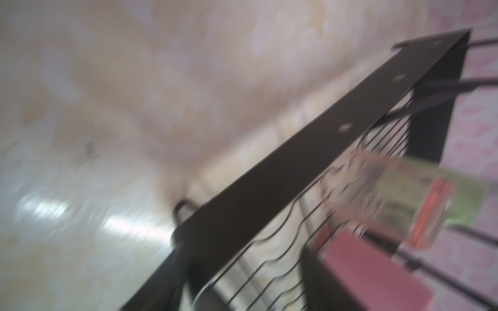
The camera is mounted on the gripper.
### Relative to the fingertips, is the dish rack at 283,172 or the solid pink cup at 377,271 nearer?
dish rack

